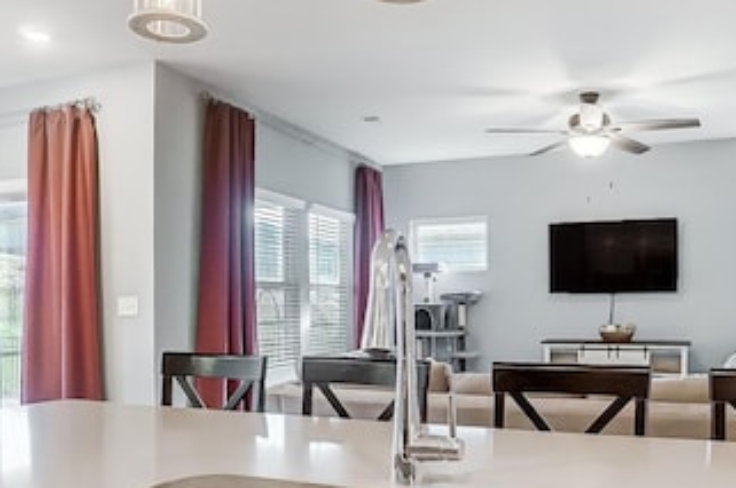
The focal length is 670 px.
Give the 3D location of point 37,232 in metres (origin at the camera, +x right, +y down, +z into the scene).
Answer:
(-2.03, -0.06, 4.33)

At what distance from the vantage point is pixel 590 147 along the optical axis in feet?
14.4

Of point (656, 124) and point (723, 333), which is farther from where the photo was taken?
point (723, 333)

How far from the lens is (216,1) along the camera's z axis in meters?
3.26

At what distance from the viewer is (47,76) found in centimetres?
440

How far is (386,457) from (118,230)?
131 inches

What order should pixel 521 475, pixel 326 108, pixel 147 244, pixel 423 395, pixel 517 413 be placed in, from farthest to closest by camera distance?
1. pixel 326 108
2. pixel 147 244
3. pixel 517 413
4. pixel 423 395
5. pixel 521 475

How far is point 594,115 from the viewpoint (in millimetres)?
4527

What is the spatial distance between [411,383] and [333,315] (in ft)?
17.1

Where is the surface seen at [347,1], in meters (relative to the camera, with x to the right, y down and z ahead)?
(-0.08, -1.13, 3.21)

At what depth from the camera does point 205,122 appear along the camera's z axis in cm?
449

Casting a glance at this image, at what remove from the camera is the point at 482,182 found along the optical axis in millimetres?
6831

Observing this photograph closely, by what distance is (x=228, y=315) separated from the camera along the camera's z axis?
4.49 m

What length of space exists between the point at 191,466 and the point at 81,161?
11.2ft

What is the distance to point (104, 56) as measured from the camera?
13.1ft

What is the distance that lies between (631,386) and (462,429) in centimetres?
53

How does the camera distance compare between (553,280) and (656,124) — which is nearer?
(656,124)

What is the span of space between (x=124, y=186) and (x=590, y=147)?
298 cm

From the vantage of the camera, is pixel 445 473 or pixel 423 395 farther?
pixel 423 395

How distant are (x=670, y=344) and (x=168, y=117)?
15.0 ft

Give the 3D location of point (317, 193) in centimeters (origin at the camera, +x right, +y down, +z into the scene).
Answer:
(-42, -43, 599)

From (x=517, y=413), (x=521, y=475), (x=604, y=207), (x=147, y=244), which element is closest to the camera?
(x=521, y=475)

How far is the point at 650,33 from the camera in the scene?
11.3 ft
